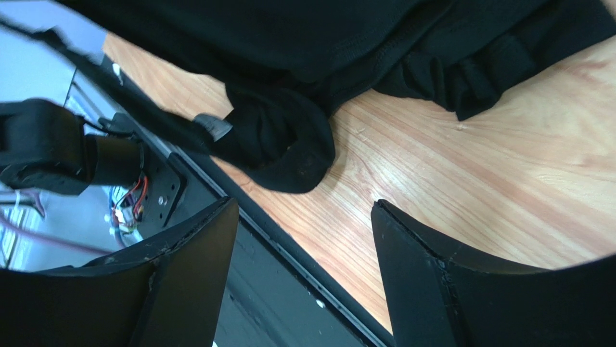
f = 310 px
Can you tell if the spot at pixel x=351, y=110 is more than 30cm away from the camera? Write 1 for yes and 0 for no.
0
Give me the depth of the spot at pixel x=299, y=289. (in cm)
26.5cm.
What distance is the spot at pixel x=551, y=120 from the camera at, in cm?
17.9cm.
Who is nearer to the camera, the spot at pixel x=195, y=248 or the spot at pixel x=62, y=164?
The spot at pixel x=195, y=248.
How much distance separates the camera from the spot at pixel x=594, y=253, in cm?
16.4cm.
What's the distance to the spot at pixel x=418, y=84 from the camera position, in cm?
19.4cm.
Tell me how far it is between the spot at pixel x=62, y=164 and the spot at pixel x=195, y=248. (in cm)
28.0cm.
Estimate the true distance between the spot at pixel x=551, y=120 and the spot at pixel x=594, y=253. (in cm)
7.5cm.
